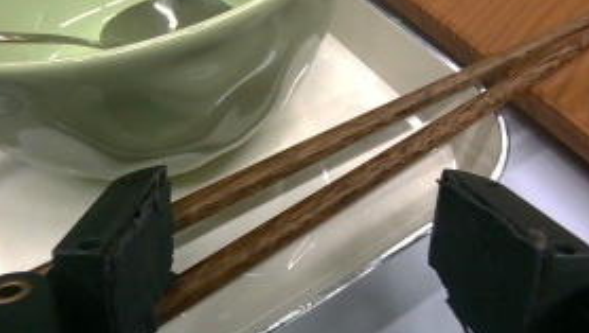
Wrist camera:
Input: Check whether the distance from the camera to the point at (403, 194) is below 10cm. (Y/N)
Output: N
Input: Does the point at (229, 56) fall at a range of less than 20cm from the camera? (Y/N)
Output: Y
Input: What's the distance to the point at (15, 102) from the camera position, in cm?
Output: 7.7
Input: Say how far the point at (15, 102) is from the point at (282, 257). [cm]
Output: 7.4
